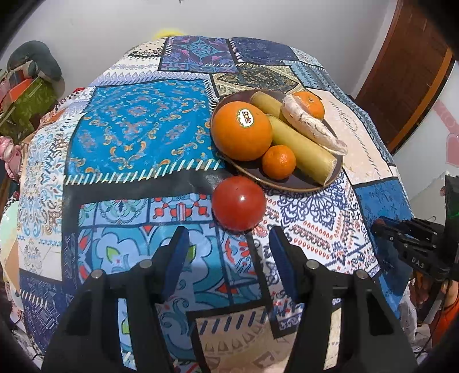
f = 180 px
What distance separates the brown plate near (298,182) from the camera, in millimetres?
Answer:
Roughly 195 mm.
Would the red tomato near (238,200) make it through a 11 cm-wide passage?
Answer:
Yes
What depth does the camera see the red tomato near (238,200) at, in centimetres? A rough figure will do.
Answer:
It's about 14 cm away.
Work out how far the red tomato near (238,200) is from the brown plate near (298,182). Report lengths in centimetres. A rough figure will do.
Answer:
The distance is about 9 cm.
